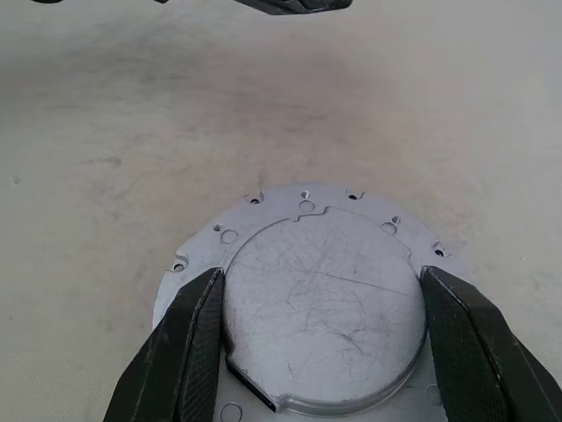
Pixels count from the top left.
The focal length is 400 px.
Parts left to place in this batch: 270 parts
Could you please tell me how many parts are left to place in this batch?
There are 270 parts left to place.
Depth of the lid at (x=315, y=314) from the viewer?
~3.8 inches.
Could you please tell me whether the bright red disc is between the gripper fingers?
Yes, but it's silver, not red.
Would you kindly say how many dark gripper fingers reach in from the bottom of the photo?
Two gripper fingers
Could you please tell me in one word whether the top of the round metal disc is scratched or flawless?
Scratched
